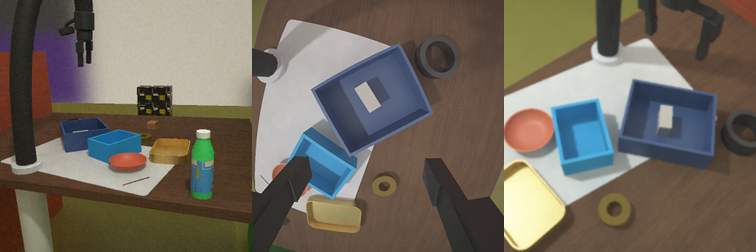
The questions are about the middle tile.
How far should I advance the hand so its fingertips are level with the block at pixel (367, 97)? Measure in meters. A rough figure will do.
0.26 meters.
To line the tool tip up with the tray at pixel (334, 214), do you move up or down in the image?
Down.
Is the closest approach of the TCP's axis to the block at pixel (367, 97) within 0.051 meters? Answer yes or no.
Yes.
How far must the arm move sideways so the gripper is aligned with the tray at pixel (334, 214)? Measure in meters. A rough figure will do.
Left 0.13 meters.
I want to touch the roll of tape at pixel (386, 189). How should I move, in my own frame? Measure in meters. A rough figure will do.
Right 0.03 meters / down 0.24 meters / forward 0.27 meters.
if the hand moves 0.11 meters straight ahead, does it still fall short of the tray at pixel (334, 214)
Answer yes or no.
Yes.
